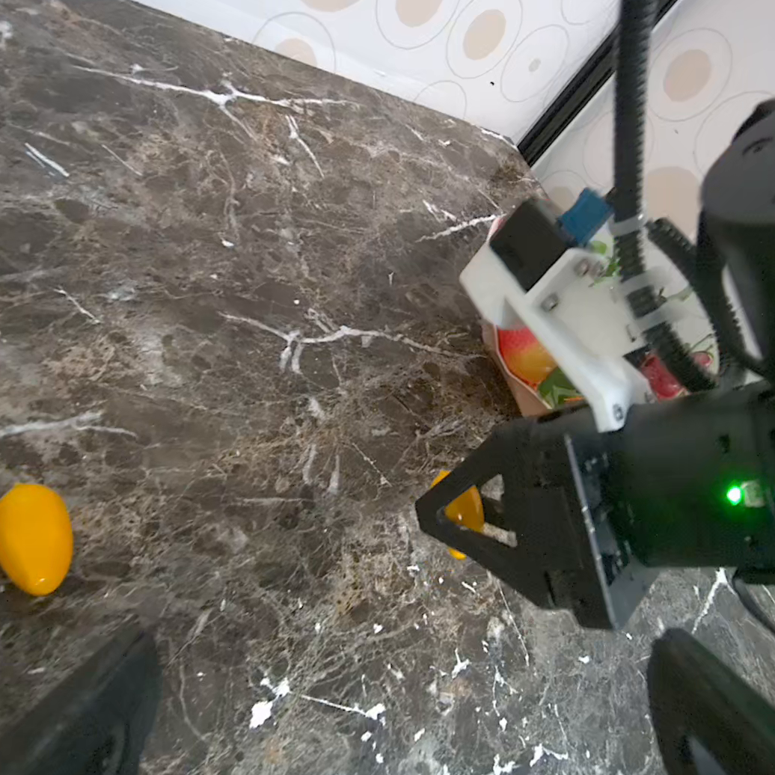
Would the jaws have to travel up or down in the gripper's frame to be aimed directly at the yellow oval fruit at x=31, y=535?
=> down
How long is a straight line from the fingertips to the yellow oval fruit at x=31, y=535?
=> approximately 15.7 centimetres
